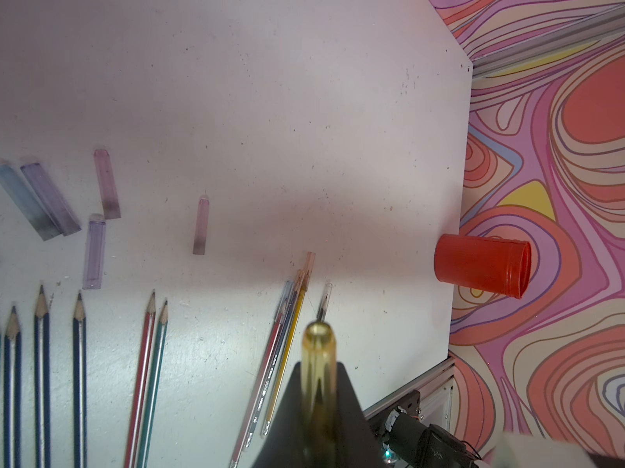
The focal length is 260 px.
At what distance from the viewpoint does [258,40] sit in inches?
10.61

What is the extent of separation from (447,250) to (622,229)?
0.31 meters

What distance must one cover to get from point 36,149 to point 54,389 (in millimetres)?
155

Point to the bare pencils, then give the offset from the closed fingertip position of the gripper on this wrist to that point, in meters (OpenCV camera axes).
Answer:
[79,365], offset (-0.170, 0.040, 0.097)

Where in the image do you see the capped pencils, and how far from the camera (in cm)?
(281, 324), 31.2 cm

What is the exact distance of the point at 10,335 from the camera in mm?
170

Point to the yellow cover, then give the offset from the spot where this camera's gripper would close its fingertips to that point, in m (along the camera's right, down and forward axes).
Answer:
[318,344], offset (0.000, -0.018, -0.017)

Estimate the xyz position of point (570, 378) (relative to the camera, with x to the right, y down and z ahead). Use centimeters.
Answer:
(52.2, 27.6, 52.5)

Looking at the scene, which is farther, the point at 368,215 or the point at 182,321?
the point at 368,215

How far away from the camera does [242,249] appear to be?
10.76 inches

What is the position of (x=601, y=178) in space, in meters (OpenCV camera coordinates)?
(0.576, -0.104, 0.509)

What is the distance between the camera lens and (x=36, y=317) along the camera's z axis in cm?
17.8

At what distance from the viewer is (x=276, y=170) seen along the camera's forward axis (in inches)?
11.59

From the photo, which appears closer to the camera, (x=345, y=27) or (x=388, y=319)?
(x=345, y=27)

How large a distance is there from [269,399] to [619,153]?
74.8cm

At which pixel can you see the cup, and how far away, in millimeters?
[482, 267], 502 millimeters

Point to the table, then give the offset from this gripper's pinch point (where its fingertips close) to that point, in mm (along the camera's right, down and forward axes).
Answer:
[265,101], offset (-52, -181, 183)

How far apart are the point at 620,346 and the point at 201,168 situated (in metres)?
0.76

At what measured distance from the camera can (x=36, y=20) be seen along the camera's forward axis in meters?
0.17

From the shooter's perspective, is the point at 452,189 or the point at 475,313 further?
the point at 475,313

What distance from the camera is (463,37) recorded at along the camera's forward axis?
0.60 m

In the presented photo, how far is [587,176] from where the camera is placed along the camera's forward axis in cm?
52.5
